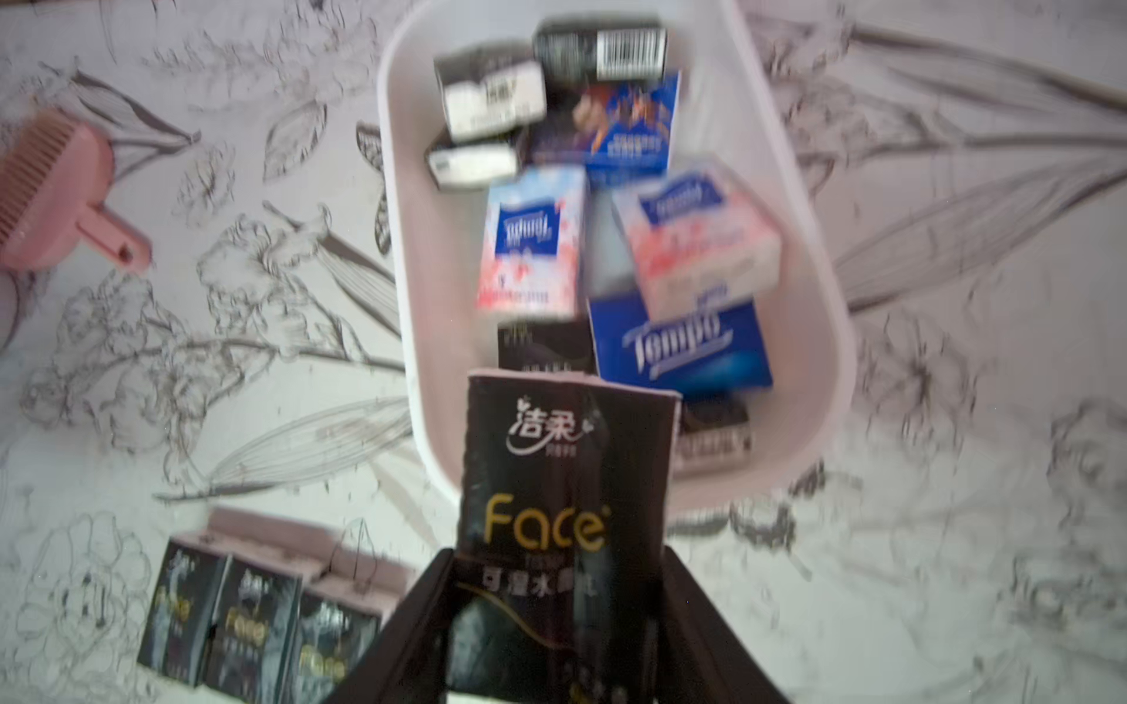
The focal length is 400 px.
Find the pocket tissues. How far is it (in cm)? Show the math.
Position in the image: (680, 348)
Edges: (593, 343), (766, 352)
Apparent span = √((766 - 593)² + (352 - 343)²) = 173 px
True span ≈ 7.4 cm
Distance from the camera = focal length · true span / apparent span = 400 · 7.4 / 173 = 17.1 cm
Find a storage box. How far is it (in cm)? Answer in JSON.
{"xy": [810, 256], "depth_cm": 14.6}
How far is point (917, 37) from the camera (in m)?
0.21
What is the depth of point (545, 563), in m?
0.08
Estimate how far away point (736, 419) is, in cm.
15.0
